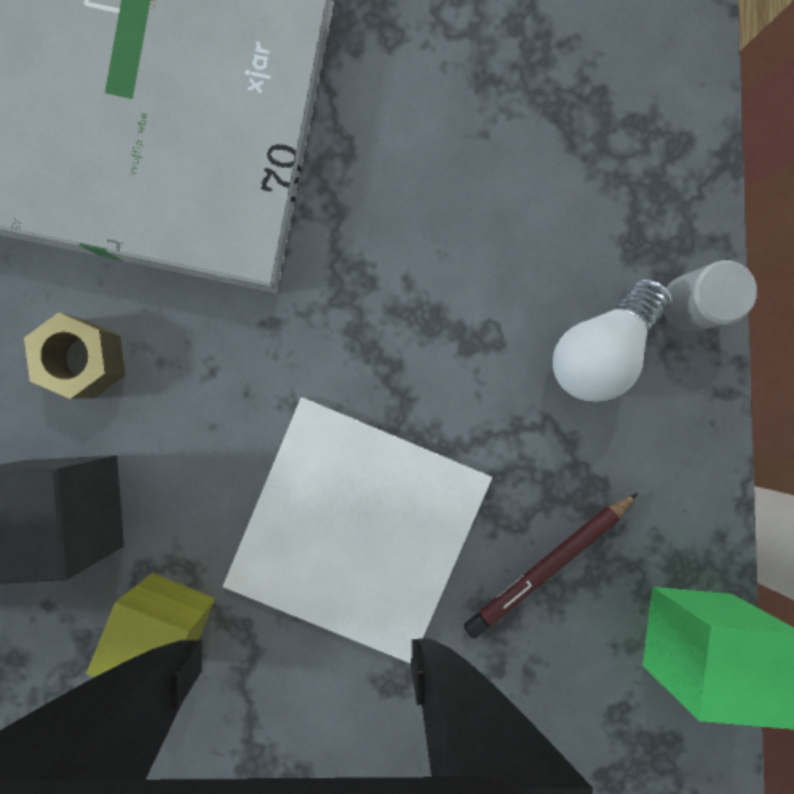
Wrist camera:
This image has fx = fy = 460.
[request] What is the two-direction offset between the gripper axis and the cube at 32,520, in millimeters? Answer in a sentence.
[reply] Lining the jaws up with the cube at 32,520 requires a translation of 107 mm to the left and 38 mm up.
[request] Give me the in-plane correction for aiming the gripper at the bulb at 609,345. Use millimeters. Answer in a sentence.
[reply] The end effector points straight at the bulb at 609,345 after shifting 115 mm to the right and 104 mm up.
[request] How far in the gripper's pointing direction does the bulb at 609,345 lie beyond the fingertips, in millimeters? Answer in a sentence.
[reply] The remaining forward travel before the fingers are even with the bulb at 609,345 is 34 mm.
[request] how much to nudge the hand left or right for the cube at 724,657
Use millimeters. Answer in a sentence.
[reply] Relative to the jaws, the side-to-side position of the cube at 724,657 is 161 mm to the right.
